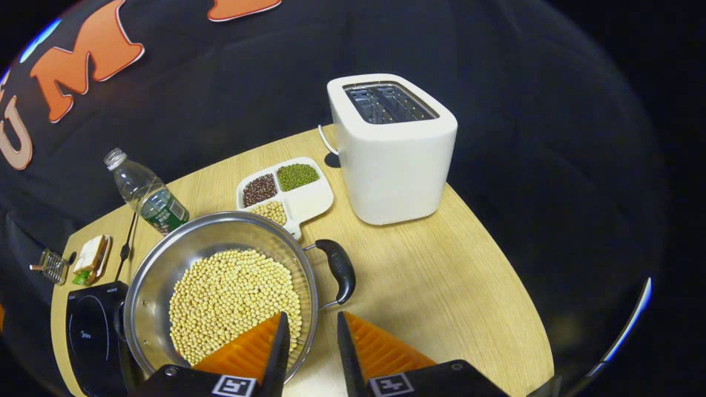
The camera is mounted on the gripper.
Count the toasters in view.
One

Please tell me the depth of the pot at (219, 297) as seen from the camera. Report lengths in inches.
About 8.4 inches.

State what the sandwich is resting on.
The sandwich is on the wooden table.

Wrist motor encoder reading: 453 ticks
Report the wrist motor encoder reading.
453 ticks

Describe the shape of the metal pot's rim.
Round

